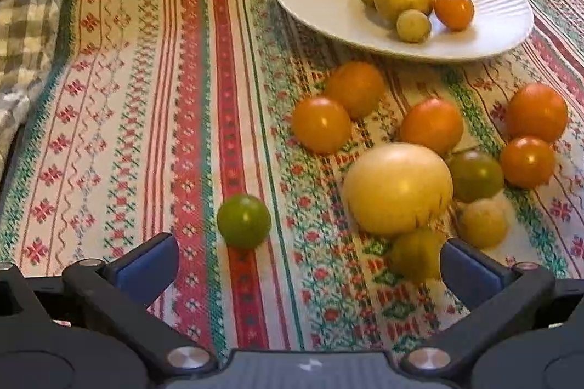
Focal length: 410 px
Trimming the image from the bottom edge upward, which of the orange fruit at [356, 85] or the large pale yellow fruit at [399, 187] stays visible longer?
the orange fruit
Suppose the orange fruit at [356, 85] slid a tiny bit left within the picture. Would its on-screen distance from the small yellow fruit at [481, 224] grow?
yes
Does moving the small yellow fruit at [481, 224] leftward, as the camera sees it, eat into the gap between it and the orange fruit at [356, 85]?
yes
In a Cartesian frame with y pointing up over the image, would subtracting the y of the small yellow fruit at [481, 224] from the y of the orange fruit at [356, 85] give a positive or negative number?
positive
